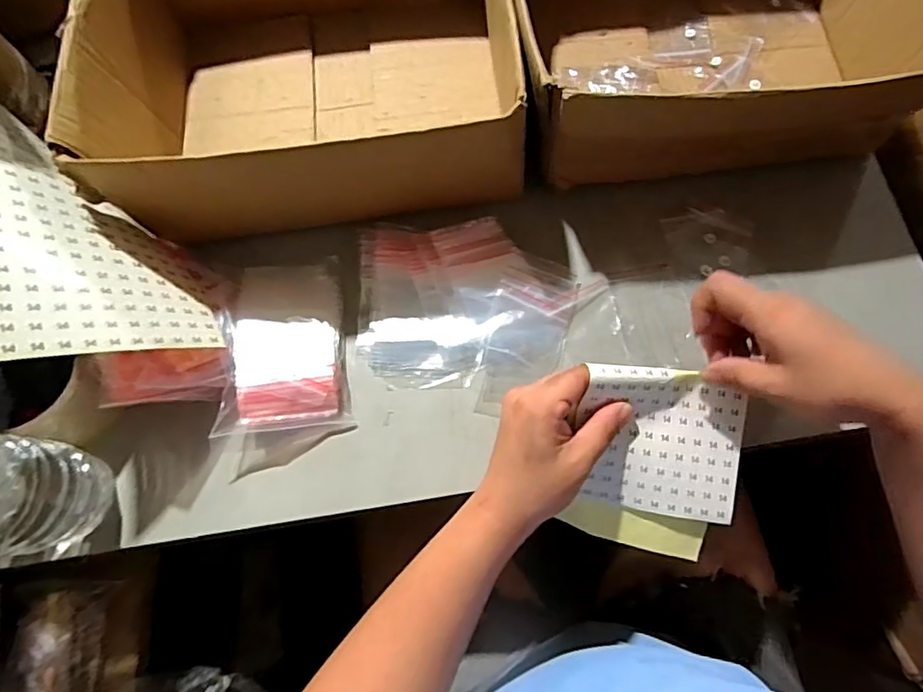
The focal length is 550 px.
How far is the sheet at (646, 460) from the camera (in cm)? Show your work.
Opposite edges: (674, 369), (638, 550)
True size ≈ 13.0 cm
Size in the image = √((674 − 638)² + (550 − 369)²) = 185 px
Distance from the camera = focal length × true size / size in the image = 550 × 13.0 / 185 = 38.6 cm
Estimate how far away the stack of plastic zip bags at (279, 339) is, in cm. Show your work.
Opposite edges: (279, 267), (279, 431)
True size ≈ 12.7 cm
Size in the image = 431 − 267 = 164 px
Distance from the camera = focal length × true size / size in the image = 550 × 12.7 / 164 = 42.6 cm
